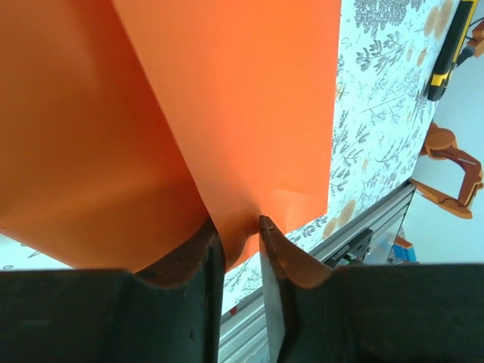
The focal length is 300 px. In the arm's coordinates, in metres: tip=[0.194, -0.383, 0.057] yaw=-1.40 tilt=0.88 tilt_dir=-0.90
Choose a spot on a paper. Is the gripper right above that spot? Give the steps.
Paper: at (227, 98)
Where the gripper would land: (191, 192)
Error right in the picture ≈ -0.006 m, ignoring height (the point only appears right of the landing spot because of the viewpoint)
Error up in the picture ≈ 0.061 m
Picture right, in the arm's axes = (cos(yaw), sin(yaw)) = (cos(-1.40), sin(-1.40)) = (0.170, -0.985)
Picture up, in the arm's axes = (-sin(yaw), cos(yaw)) = (0.985, 0.170)
Move = error right · picture right + error up · picture up = -0.006 · (0.170, -0.985) + 0.061 · (0.985, 0.170) = (0.059, 0.016) m
Target = tip + move = (0.194, -0.383) + (0.059, 0.016) = (0.253, -0.367) m
Length of the move = √(0.059² + 0.016²) = 0.061 m
Lined up (within 0.02 m)? 0.061 ≥ 0.02, so no
